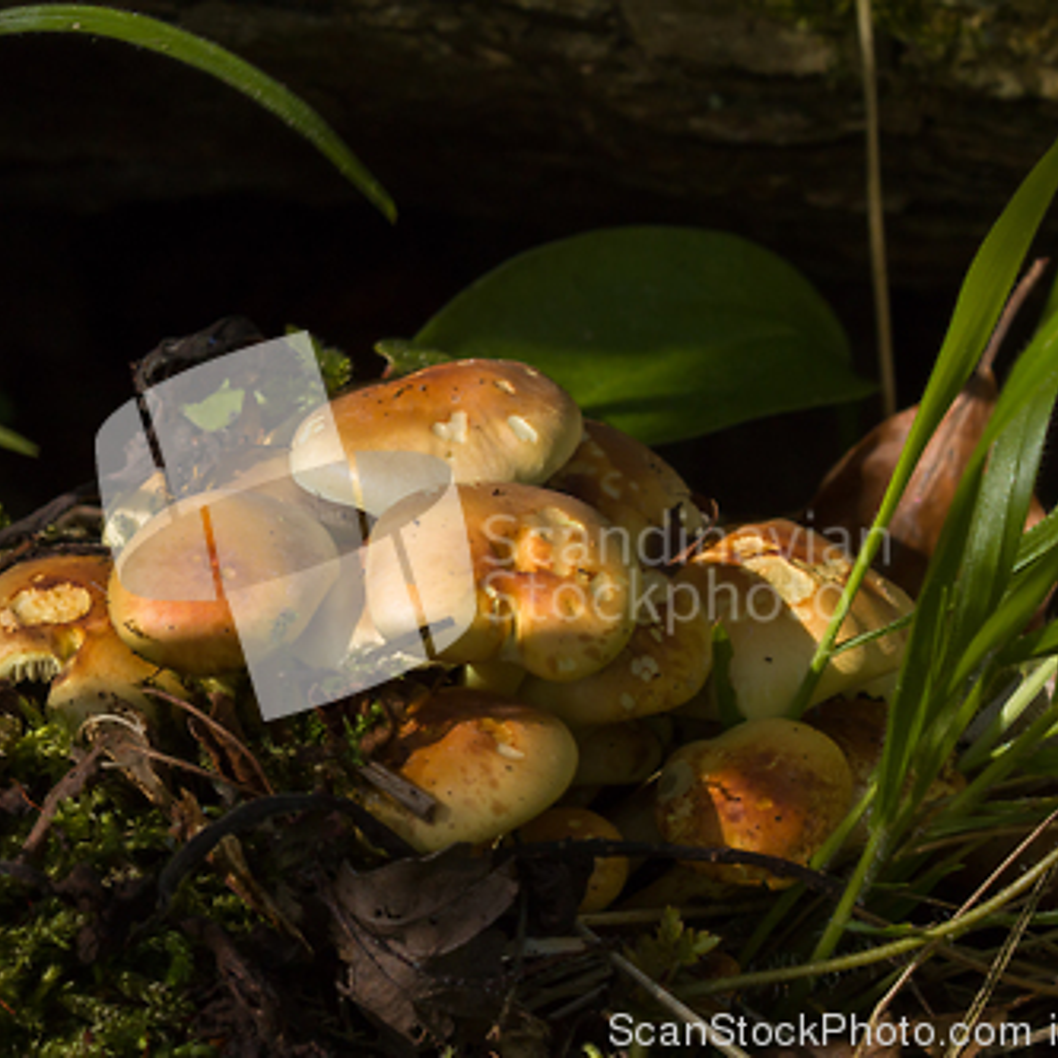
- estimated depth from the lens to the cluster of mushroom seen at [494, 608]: 0.194 m
